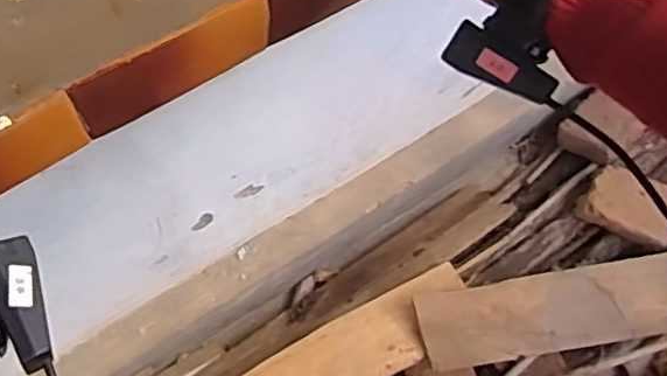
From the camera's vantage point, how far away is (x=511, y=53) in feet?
1.38

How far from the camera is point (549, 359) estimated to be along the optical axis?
1201mm

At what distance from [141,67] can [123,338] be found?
71.0cm

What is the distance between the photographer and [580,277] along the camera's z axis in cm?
121.7

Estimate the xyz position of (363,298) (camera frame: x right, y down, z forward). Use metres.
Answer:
(0.049, 0.195, 1.247)

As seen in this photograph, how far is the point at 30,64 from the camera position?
41.5 cm

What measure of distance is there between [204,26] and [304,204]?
0.72 metres

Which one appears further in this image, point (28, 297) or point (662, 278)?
point (662, 278)

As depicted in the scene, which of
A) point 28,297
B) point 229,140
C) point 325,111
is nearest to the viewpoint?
point 28,297

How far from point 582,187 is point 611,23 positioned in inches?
40.26

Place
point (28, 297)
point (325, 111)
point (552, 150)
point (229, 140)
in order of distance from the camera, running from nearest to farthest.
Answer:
point (28, 297) → point (229, 140) → point (325, 111) → point (552, 150)

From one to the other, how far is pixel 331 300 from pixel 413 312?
16.3 cm

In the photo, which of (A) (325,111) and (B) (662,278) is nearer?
(A) (325,111)

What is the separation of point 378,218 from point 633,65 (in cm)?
97.6

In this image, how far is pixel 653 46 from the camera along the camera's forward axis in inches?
14.08

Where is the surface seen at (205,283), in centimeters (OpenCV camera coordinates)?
(-20.7, 15.1, 109.3)

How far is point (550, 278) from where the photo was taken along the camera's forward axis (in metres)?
1.22

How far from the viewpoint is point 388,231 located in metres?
1.34

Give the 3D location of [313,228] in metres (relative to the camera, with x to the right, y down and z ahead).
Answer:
(-0.037, 0.066, 1.150)

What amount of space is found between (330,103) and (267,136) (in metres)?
0.09

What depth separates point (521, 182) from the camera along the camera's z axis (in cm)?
138.2

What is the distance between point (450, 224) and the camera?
1.35 m

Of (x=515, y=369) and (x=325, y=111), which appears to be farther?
(x=515, y=369)
